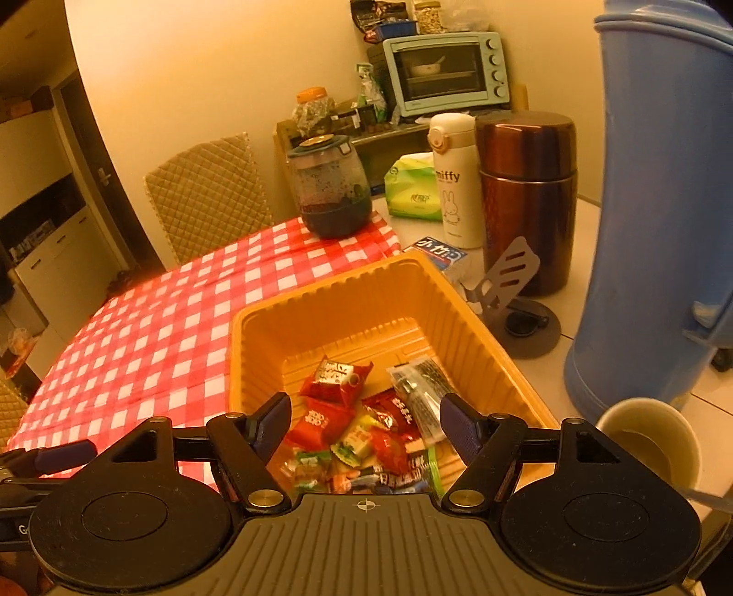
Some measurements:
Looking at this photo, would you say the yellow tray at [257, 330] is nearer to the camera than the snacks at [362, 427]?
no
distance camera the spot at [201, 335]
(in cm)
45.0 centimetres
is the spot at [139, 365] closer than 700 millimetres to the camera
yes
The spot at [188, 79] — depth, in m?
0.985 metres
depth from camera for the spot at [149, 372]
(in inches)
16.4 inches
